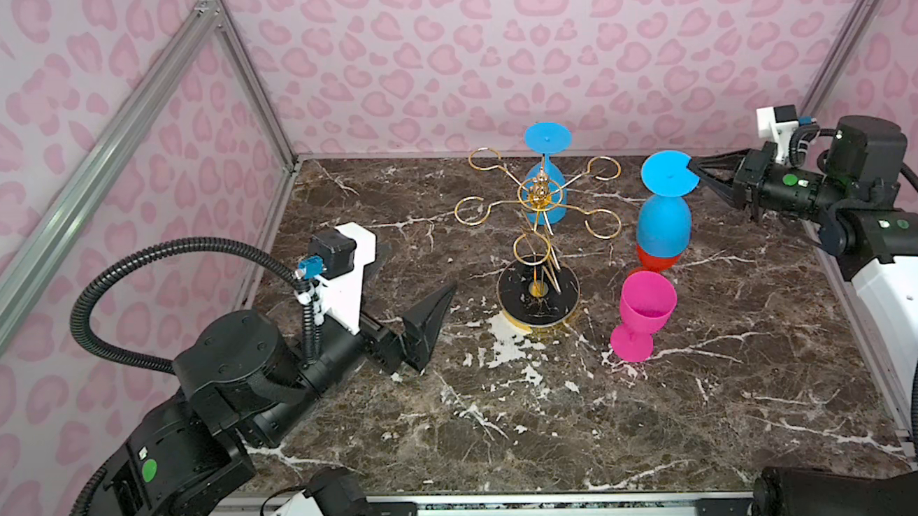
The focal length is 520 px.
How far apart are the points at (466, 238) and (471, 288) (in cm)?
11.9
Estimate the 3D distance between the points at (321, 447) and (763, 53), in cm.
109.4
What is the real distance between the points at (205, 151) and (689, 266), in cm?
94.2
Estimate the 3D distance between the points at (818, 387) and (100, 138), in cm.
115.9
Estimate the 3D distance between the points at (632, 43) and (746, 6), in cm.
21.7
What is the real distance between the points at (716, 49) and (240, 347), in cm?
101.2
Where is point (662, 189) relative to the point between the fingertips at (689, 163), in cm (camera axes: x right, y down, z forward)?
-3.9, 3.5, -0.9
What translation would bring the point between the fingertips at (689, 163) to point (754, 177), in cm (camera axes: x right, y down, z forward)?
4.2, 2.3, -9.7
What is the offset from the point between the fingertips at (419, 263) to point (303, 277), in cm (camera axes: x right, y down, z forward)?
-6.6, -0.7, -13.8
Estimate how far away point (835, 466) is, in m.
0.80
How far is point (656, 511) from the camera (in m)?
0.78
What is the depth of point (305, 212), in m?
1.13
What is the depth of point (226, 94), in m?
1.03
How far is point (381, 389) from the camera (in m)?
0.89
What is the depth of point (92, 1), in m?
0.71
